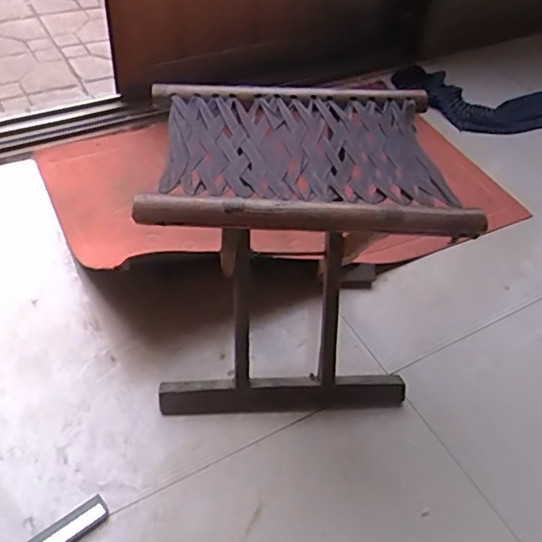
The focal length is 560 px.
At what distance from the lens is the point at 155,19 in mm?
1043

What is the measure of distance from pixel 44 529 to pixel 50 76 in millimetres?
1502

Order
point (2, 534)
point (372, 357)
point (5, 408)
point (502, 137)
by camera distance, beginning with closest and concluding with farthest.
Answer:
point (2, 534) < point (5, 408) < point (372, 357) < point (502, 137)

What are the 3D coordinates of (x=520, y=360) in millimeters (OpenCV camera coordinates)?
(360, 130, 811)

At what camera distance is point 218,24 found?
1132 mm

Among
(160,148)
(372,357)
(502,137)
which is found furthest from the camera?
(502,137)

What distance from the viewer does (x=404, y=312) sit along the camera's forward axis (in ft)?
2.804

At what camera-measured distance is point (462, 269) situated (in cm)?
92.0

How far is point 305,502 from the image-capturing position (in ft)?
2.149

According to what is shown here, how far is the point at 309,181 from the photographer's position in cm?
54.4

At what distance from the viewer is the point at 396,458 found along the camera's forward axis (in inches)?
27.56

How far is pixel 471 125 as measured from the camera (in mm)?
1214

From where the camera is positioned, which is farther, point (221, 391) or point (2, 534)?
point (221, 391)

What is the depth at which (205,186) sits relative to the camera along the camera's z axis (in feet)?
1.693

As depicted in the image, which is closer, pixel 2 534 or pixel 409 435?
pixel 2 534

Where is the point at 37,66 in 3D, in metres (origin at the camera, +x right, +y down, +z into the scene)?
(-0.735, -0.644, 1.767)

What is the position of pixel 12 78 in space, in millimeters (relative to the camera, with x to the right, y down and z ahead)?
(-777, -579, 1689)

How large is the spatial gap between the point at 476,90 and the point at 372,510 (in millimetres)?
1053

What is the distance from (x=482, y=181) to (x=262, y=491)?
0.759 m

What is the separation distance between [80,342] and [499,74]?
1120 millimetres

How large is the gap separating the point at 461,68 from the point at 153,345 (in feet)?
3.271

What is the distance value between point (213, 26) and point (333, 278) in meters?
0.679

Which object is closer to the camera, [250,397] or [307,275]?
[250,397]
